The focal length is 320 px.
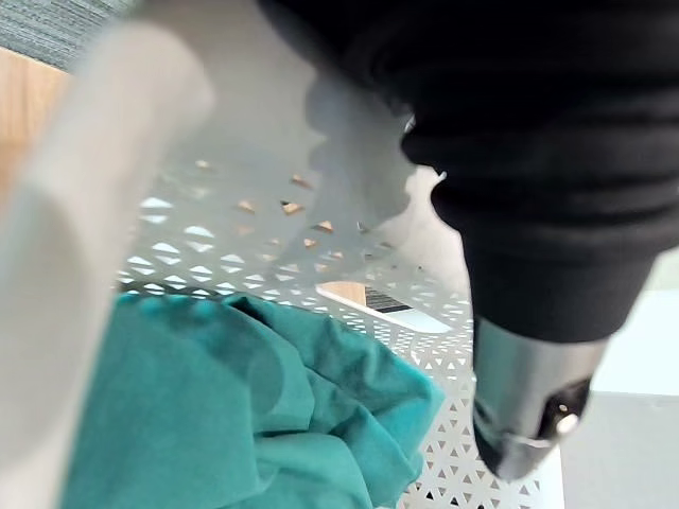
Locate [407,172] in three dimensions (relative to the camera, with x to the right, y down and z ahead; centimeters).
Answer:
(1.3, -2.0, 7.2)

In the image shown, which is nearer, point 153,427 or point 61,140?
point 61,140

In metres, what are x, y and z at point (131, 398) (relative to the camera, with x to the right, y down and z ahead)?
(-0.053, 0.033, 0.079)

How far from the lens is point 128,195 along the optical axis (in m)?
0.053

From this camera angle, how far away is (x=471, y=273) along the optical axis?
0.061 meters

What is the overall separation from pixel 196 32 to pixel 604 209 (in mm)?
62

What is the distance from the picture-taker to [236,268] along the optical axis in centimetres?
9.2

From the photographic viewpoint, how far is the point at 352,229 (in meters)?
0.082

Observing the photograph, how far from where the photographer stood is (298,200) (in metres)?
0.071

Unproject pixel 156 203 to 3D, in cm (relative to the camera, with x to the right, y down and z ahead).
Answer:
(-3.9, -1.2, 6.6)

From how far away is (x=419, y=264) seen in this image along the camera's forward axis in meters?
0.099

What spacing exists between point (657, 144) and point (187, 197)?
7.7cm

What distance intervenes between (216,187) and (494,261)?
54 millimetres

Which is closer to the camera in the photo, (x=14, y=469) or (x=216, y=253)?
(x=14, y=469)

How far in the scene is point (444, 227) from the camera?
8.8 centimetres

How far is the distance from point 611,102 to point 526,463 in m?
0.083

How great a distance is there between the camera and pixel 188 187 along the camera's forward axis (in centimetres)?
6.4

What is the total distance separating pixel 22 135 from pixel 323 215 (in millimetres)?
113

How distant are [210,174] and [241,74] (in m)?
0.020

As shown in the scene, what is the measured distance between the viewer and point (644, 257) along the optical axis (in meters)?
0.048

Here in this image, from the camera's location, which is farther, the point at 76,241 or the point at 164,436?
the point at 164,436
